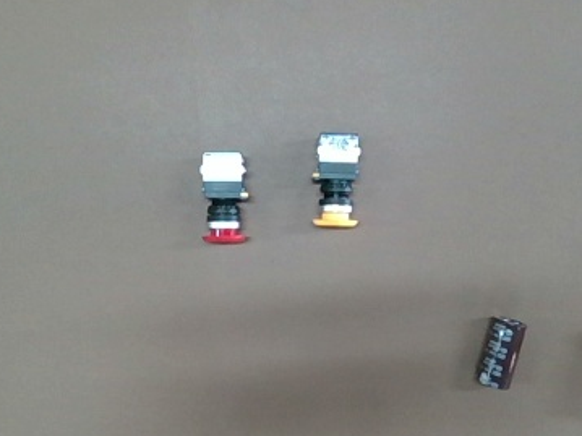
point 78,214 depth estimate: 22.5 inches.
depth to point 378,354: 22.8 inches.
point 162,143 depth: 22.4 inches.
